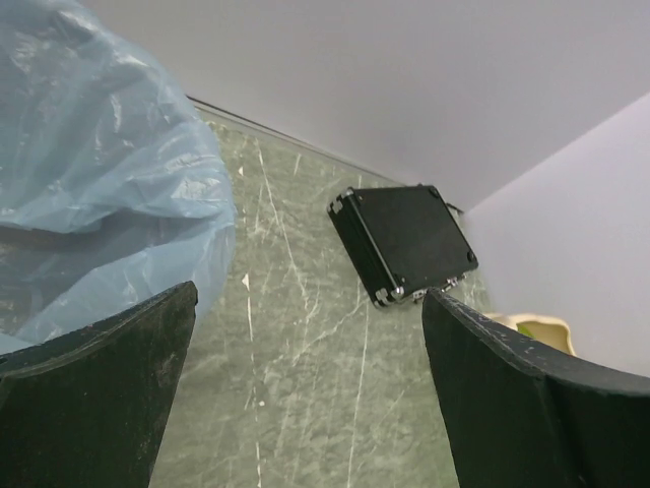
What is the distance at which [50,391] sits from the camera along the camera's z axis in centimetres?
7.1

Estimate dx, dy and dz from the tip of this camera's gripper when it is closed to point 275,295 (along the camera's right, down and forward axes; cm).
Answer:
(-6.2, 5.1, 41.6)

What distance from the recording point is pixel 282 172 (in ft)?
2.307

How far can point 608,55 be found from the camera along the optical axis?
0.679 meters

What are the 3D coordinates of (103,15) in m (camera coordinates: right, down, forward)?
(-0.298, -0.311, 0.530)

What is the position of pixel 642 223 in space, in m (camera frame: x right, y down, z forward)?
(0.591, -0.043, 0.729)

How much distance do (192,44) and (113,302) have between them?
52.4 cm

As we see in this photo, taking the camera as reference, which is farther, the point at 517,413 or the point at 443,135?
the point at 443,135

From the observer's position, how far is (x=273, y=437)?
46.4 centimetres

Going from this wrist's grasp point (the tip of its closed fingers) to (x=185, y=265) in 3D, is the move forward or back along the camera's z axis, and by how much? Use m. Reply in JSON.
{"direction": "forward", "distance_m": 0.050}

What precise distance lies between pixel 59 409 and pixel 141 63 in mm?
241

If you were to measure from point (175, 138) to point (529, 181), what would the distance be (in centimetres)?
89.0

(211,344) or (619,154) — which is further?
(619,154)

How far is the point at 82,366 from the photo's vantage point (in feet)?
0.264

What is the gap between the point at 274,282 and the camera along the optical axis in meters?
0.576

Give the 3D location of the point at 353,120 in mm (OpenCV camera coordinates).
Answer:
(57, -238, 750)

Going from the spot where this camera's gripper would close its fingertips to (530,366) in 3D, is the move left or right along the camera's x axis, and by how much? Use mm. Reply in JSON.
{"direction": "right", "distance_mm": 46}

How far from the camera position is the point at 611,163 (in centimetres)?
78.8

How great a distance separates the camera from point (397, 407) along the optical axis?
0.594 m

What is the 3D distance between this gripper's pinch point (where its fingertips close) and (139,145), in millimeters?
169

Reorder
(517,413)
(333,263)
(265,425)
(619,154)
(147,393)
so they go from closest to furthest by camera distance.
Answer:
(517,413) < (147,393) < (265,425) < (333,263) < (619,154)

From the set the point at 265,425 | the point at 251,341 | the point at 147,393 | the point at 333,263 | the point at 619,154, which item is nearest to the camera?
the point at 147,393

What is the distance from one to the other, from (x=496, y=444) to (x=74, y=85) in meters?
0.294

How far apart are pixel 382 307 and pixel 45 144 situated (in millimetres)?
539

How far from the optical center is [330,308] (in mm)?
612

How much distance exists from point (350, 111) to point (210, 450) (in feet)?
1.924

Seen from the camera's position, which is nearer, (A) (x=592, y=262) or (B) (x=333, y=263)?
(B) (x=333, y=263)
